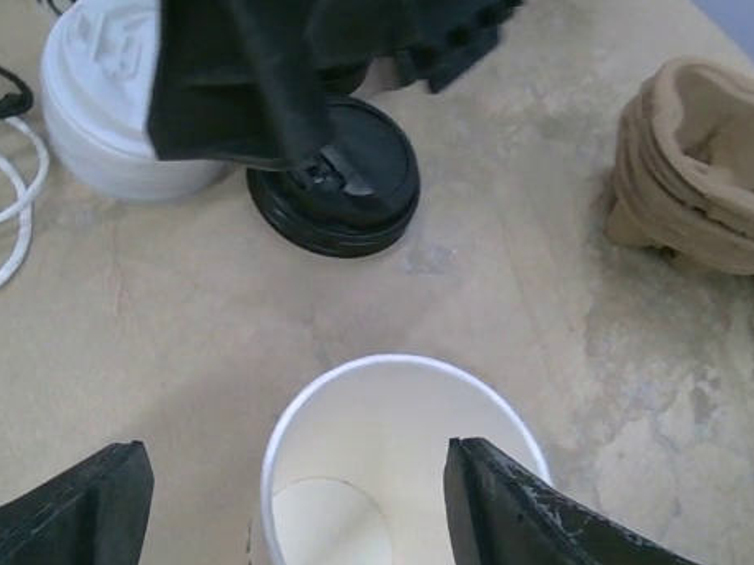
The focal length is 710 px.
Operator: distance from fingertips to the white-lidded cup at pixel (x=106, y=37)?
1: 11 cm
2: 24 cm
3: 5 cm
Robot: 2
